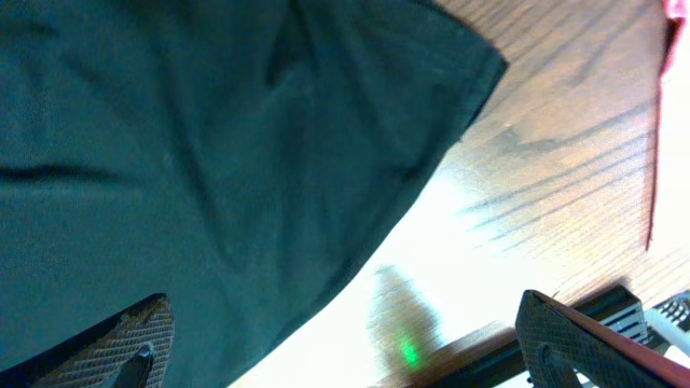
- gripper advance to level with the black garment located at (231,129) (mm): 107
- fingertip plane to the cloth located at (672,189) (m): 0.163
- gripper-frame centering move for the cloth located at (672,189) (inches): 9.5 to the right / 1.3 down
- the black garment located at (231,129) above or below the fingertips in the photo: above
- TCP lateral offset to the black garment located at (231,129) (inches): 2.3 to the left
